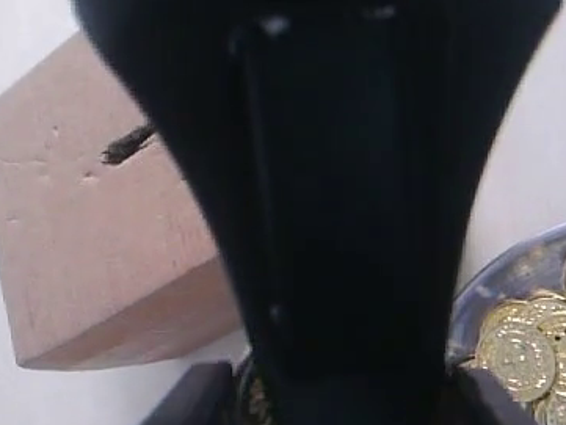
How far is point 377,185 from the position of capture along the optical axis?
0.319ft

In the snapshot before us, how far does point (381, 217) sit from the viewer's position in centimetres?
9.8

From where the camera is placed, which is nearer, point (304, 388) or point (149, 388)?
point (304, 388)

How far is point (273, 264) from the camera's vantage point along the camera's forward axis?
100mm

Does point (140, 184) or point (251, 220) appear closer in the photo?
point (251, 220)

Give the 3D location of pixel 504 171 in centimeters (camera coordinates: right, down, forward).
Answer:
(10.2, -1.9, 34.9)

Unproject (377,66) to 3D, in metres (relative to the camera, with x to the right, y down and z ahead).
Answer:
(0.011, -0.017, 0.092)

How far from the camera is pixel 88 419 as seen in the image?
48.5 cm

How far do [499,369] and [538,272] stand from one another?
4.5 cm

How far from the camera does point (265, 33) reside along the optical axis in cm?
9.1

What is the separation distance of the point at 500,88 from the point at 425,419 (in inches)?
2.02

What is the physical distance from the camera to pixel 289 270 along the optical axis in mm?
100

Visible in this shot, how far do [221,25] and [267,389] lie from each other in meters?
0.054

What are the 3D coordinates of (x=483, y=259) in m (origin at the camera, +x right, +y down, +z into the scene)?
(0.092, 0.022, 0.349)

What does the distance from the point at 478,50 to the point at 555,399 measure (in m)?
0.262

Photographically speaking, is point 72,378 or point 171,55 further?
point 72,378

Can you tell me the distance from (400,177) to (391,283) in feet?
0.047

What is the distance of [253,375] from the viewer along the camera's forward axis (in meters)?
0.119

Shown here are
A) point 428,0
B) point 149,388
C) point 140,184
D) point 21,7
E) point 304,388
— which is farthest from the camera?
point 21,7

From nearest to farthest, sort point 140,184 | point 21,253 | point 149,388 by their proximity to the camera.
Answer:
1. point 140,184
2. point 21,253
3. point 149,388

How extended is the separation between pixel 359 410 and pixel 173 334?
0.281 m

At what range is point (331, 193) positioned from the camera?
9.7 cm

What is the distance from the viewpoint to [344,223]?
98 mm
